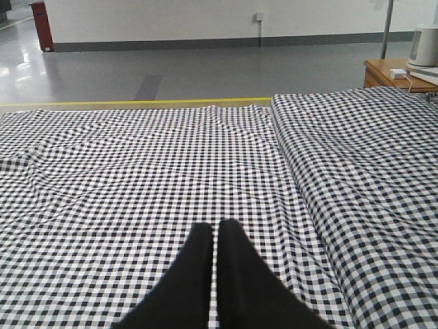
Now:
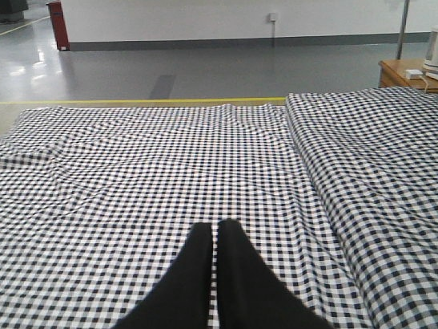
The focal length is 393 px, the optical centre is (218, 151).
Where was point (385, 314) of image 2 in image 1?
[369, 321]
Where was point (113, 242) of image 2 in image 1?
[92, 251]
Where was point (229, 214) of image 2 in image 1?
[213, 219]
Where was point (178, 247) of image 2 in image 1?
[161, 255]
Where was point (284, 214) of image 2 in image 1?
[269, 218]
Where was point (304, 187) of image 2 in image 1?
[289, 190]
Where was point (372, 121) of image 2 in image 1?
[357, 122]
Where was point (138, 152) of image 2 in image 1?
[121, 156]
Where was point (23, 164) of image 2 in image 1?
[1, 170]
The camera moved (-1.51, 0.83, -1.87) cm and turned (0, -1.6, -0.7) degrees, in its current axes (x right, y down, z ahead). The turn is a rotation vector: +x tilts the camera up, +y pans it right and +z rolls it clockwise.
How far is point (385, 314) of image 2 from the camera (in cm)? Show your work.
Same point in image 1: (369, 321)
Lens distortion: small
With the camera's turn undone = (369, 321) rotated by (0, 1.6, 0.7) degrees = (380, 325)
Disparity in y = 325 - 314 = 11 px
Pixels from centre = 325 - 151 = 174 px
Depth = (focal length × move down - pixels from centre × move ahead) / disparity = (393 × 0.83 - 174 × (-1.87)) / 11 = (326.19 - (-325.38)) / 11 = 651.57 / 11 = 59.2 cm
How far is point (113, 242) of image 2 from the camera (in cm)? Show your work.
Same point in image 1: (92, 251)
Lens distortion: small
With the camera's turn undone = (92, 251) rotated by (0, 1.6, 0.7) degrees = (103, 249)
Disparity in x = 103 - 113 = -10 px
Pixels from centre = 103 - 218 = -115 px
Depth = (focal length × move right - pixels from centre × move ahead) / disparity = (393 × (-1.51) - (-115) × (-1.87)) / (-10) = (-593.43 - 215.05) / (-10) = -808.48 / (-10) = 80.8 cm
